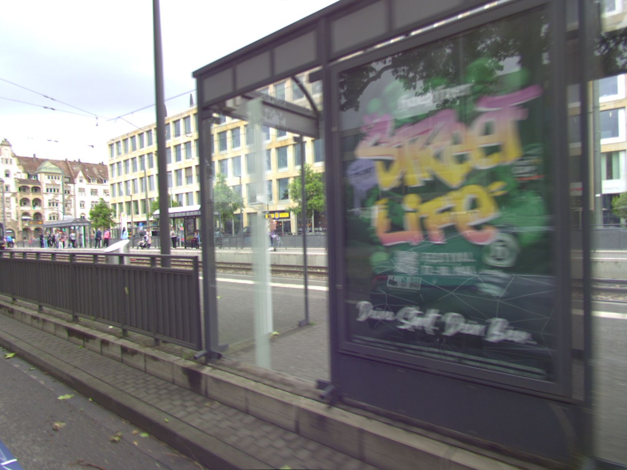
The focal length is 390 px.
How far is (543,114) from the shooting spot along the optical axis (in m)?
1.91

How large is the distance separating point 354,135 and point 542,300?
22.9ft

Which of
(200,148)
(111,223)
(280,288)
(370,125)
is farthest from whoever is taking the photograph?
(111,223)

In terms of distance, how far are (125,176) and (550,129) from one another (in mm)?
77871

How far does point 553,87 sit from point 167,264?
142 inches

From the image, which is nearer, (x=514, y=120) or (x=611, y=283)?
(x=611, y=283)

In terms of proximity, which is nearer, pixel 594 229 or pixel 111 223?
pixel 594 229

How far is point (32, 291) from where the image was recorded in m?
6.20

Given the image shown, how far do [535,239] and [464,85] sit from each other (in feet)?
2.71

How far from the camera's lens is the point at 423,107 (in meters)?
2.23

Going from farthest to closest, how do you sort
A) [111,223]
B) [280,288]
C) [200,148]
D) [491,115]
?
1. [111,223]
2. [280,288]
3. [200,148]
4. [491,115]

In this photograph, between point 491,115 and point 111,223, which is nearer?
point 491,115

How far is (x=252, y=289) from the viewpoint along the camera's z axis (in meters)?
7.41

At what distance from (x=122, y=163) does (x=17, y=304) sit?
71.4m

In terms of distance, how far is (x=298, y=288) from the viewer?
7.21 m

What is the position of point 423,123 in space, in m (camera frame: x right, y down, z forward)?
(0.61, -0.61, 2.24)

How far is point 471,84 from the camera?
2.08 metres

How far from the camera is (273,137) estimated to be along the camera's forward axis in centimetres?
299

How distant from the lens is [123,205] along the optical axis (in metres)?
70.0

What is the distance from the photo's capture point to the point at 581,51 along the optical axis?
1770 millimetres

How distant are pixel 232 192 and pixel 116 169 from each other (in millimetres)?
39801

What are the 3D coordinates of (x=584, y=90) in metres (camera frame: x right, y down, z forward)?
(1.10, -0.58, 1.68)

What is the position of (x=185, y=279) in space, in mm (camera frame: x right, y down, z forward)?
(-3041, 1034, 9046)
